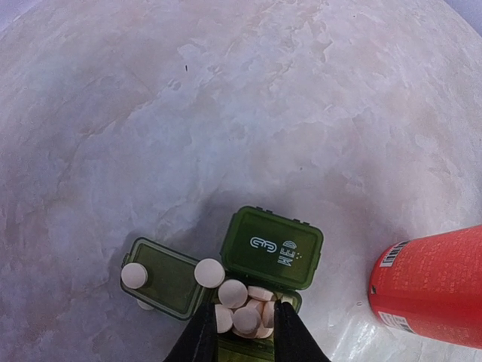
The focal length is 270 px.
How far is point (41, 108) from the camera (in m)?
0.146
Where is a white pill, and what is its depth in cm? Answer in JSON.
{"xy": [209, 274], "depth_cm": 10.4}
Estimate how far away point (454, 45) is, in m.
0.217
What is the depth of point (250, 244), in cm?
11.0
